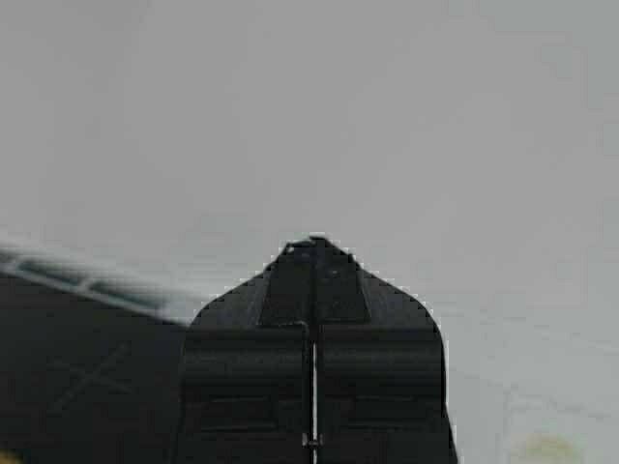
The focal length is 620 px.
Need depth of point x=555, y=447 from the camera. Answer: 658 mm
